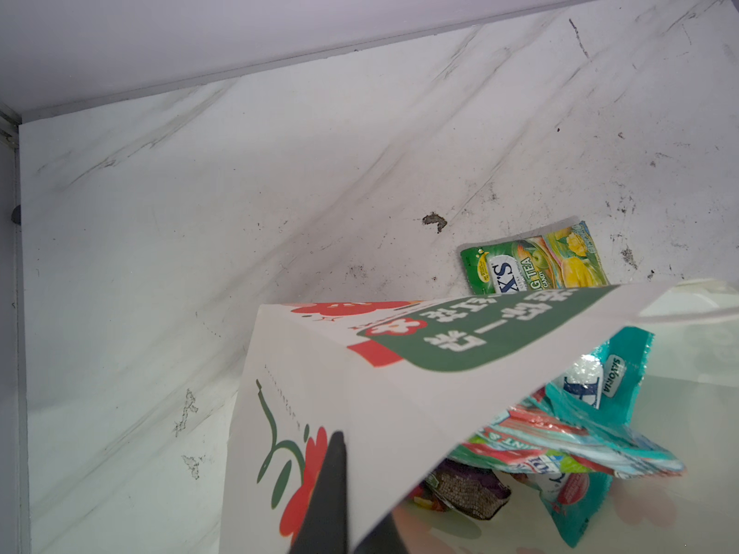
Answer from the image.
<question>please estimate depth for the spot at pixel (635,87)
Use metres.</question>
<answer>0.489</answer>
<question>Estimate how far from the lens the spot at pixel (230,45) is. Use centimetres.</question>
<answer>42.8</answer>
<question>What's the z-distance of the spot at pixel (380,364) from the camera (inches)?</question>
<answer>3.6</answer>
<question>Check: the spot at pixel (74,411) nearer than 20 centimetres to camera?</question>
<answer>no</answer>
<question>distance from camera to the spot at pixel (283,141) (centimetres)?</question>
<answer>42.7</answer>
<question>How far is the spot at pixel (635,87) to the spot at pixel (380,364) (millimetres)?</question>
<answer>628</answer>
